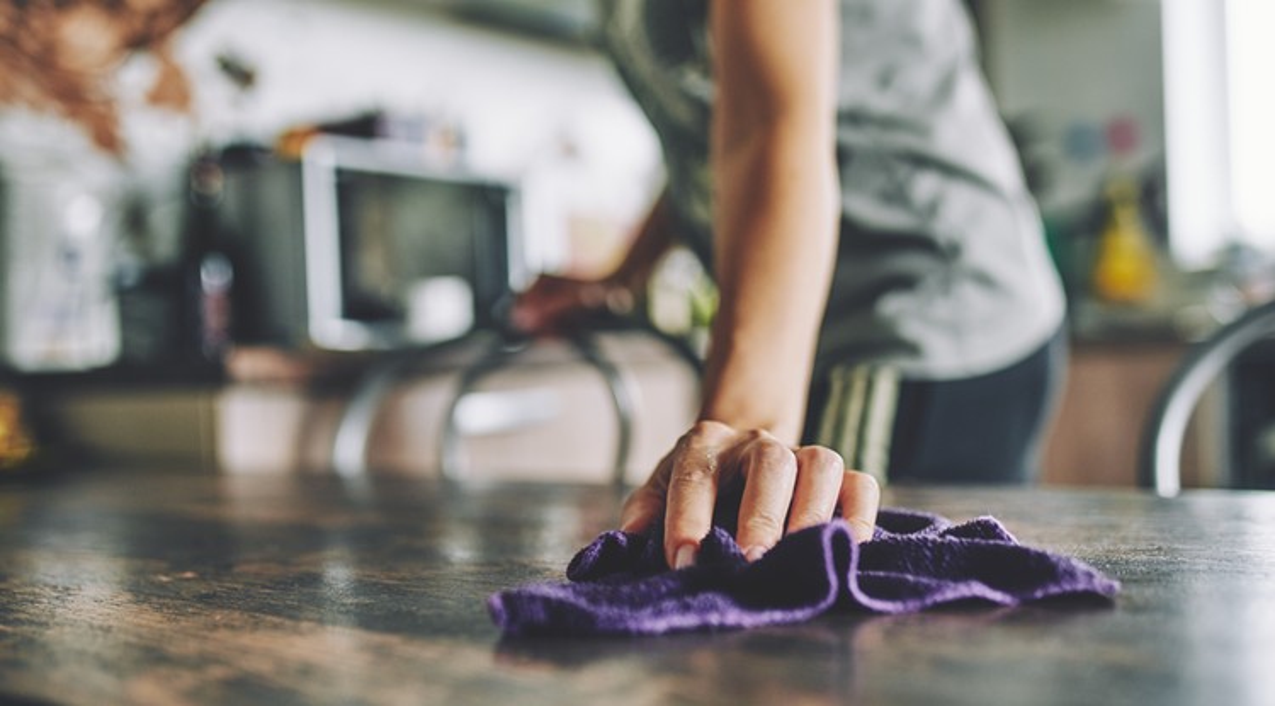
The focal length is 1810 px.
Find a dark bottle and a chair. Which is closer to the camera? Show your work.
Dark bottle: at (206, 267), depth ≈ 207.7 cm
Chair: at (468, 393), depth ≈ 183.9 cm
Compare the depths: 183.9 < 207.7
Answer: chair
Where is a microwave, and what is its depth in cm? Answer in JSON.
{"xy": [369, 245], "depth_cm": 268.5}
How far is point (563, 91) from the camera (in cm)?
375.6
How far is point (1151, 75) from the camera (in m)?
3.324
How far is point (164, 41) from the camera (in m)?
2.522
